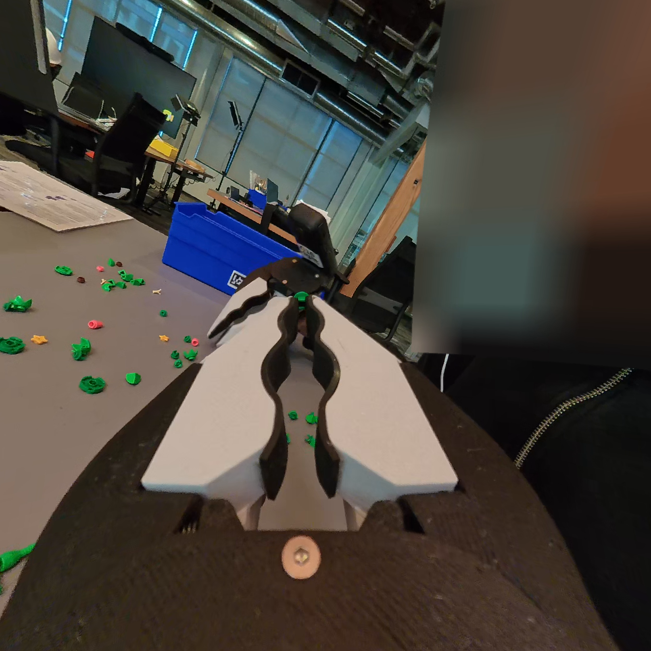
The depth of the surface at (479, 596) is 4.6 centimetres.
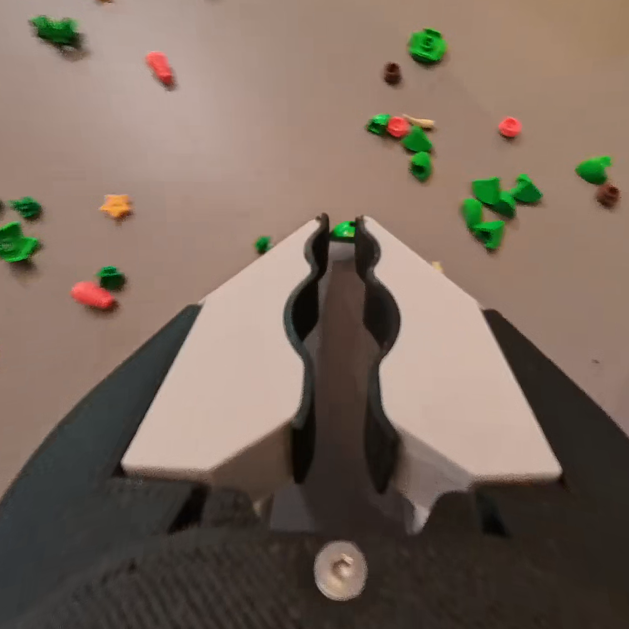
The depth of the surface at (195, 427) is 7.4 centimetres.
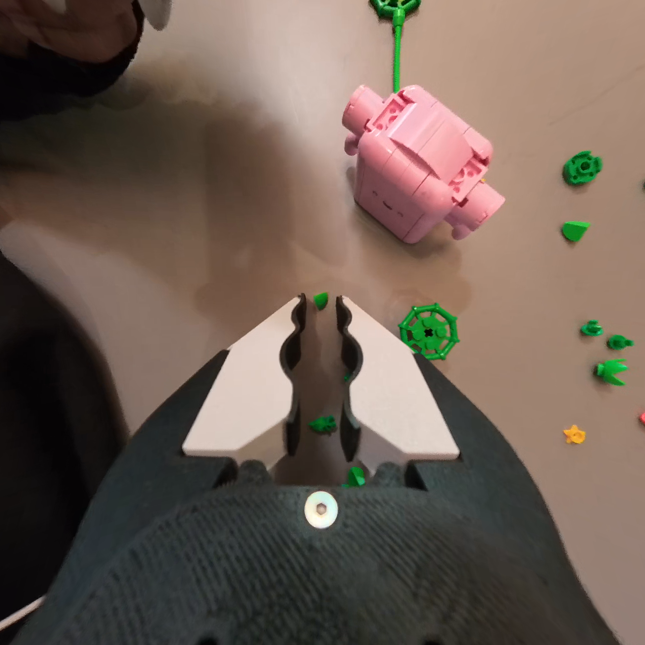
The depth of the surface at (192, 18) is 15.7 centimetres.
